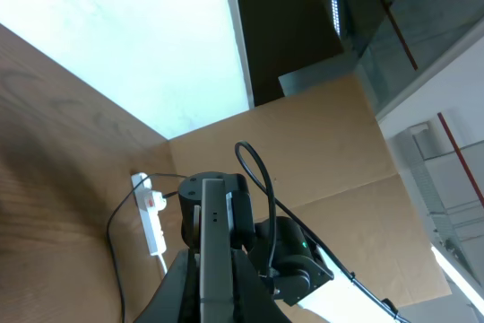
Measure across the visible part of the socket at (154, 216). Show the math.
True size ≈ 20.6 cm
Endpoints: (144, 173), (164, 252)
Apparent size = √((164 - 144)² + (252 - 173)²) = 81 px
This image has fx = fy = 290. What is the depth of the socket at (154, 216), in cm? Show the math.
Distance from the camera = focal length × true size / apparent size = 290 × 20.6 / 81 = 73.8 cm
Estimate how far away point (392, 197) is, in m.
0.964
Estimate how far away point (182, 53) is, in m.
0.674
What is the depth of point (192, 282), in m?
0.074
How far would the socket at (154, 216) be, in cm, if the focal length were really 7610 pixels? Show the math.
Distance from the camera = focal length × true size / apparent size = 7610 × 20.6 / 81 = 1935.4 cm
